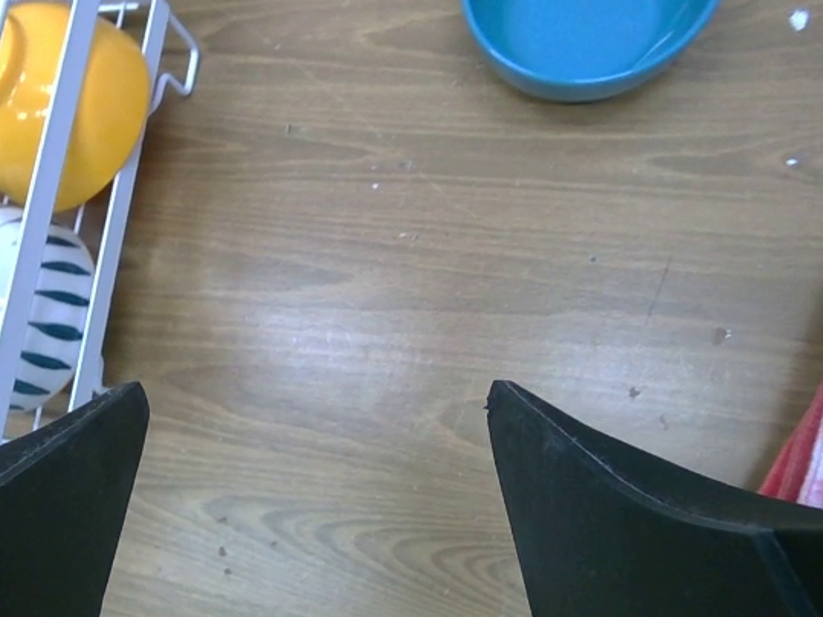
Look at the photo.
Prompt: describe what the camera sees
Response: A dark gripper is over a worn wood-grain tabletop, with a blue bowl at the top, a white rack holding a yellow-orange dish and a white patterned one on the left, and some red fabric at the right edge.

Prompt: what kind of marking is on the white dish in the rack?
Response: It has a row of dark, leaf-shaped stripes.

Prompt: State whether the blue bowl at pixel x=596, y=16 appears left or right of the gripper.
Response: right

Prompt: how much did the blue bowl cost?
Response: Can't tell from the photo.

